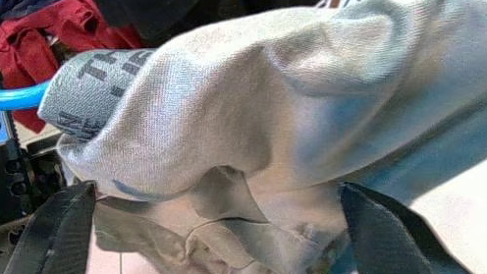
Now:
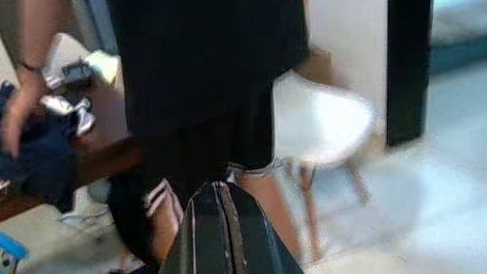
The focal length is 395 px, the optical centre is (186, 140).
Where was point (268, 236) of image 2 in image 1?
on the gripper
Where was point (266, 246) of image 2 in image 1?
on the gripper
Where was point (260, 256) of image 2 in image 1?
on the gripper
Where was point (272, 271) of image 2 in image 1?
on the gripper
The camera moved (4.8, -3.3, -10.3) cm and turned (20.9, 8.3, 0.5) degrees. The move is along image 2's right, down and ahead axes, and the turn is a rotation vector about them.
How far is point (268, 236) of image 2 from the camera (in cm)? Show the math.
Same point in image 1: it moves with the camera, so can't triangulate
Depth ≈ 8.1 cm
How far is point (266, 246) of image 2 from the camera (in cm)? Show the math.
Same point in image 1: it moves with the camera, so can't triangulate
Depth ≈ 7.8 cm
